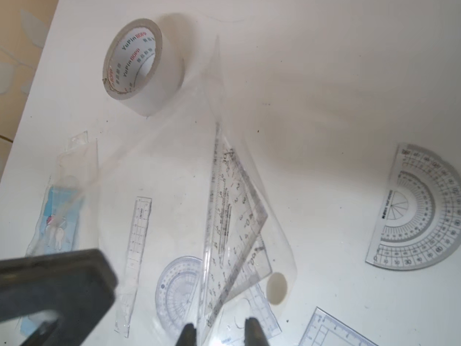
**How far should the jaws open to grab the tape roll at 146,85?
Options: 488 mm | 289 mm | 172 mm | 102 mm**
102 mm

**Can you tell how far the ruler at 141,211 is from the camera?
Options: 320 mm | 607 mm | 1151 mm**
320 mm

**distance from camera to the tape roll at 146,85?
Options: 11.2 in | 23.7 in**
11.2 in

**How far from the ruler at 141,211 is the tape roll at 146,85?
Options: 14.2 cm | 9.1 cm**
14.2 cm

